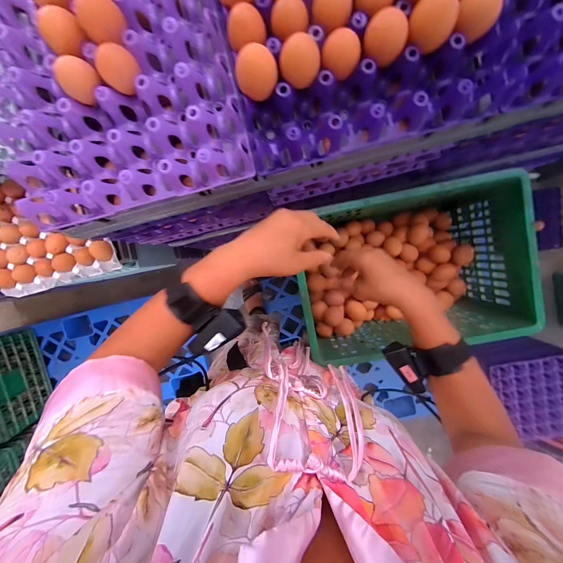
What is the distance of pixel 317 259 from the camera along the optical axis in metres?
0.337

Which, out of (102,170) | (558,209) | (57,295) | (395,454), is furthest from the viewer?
(57,295)

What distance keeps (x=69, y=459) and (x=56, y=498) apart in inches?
1.03

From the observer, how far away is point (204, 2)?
1.075 ft

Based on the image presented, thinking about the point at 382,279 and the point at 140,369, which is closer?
the point at 140,369

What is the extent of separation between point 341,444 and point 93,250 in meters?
0.672

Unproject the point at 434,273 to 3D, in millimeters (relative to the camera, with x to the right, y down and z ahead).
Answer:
(391, -20, 689)

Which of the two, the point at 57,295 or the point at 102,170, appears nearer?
the point at 102,170

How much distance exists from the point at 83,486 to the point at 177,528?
0.205 feet

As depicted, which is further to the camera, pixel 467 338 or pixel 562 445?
pixel 562 445

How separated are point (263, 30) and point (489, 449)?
20.06 inches

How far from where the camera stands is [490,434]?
1.006ft

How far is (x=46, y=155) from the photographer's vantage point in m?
0.323

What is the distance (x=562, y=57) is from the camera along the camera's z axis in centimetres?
29.1

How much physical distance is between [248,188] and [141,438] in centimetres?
31.1

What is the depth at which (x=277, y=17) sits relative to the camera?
29.5 cm

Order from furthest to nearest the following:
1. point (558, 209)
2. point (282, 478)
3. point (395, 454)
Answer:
point (558, 209), point (395, 454), point (282, 478)

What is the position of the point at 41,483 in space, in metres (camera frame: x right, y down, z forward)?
(-0.146, 0.123, 0.164)

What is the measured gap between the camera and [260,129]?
347 mm

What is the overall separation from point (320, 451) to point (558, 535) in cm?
17.7

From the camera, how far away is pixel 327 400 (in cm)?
30.2

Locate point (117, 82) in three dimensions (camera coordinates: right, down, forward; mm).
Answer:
(-188, -229, 309)

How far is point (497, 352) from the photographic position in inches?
38.03
